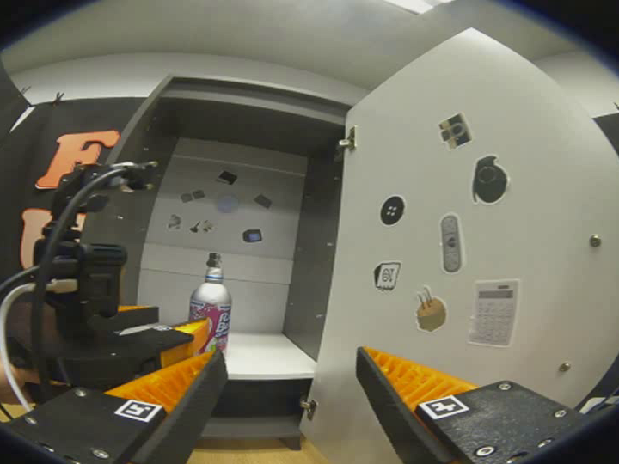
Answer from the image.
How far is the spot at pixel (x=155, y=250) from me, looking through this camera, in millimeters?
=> 617 millimetres.
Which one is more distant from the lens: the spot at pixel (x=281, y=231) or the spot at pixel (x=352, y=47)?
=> The spot at pixel (x=352, y=47).
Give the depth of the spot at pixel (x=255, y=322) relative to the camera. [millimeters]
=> 685 millimetres.
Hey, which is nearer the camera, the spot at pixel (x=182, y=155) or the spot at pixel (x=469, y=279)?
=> The spot at pixel (x=469, y=279).
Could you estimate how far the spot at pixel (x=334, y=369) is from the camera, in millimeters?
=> 365 millimetres.
